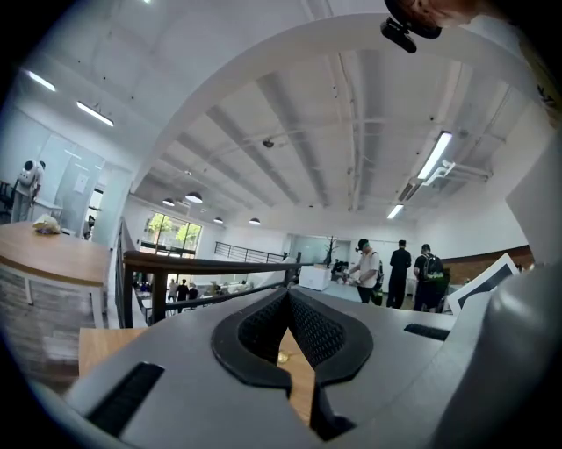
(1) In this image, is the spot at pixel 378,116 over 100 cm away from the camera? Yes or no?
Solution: yes
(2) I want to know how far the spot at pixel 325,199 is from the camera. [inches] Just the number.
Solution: 208.6
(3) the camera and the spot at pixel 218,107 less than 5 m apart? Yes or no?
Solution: yes
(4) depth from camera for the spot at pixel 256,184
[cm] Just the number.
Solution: 514.0
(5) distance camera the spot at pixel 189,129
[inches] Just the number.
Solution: 99.9
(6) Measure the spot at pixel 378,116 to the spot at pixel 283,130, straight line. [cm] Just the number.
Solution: 183.3
